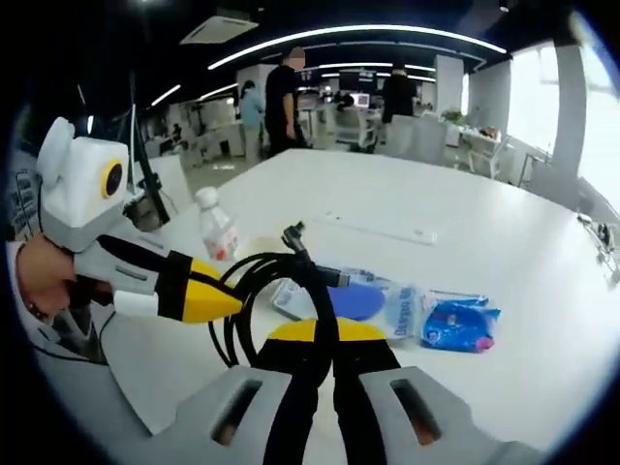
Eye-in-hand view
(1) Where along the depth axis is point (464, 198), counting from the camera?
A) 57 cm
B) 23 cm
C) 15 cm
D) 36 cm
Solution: A
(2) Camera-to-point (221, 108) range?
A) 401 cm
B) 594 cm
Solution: A
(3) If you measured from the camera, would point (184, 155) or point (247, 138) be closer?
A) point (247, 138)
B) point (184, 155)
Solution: A
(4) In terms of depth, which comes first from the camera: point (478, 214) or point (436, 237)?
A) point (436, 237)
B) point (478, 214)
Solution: A
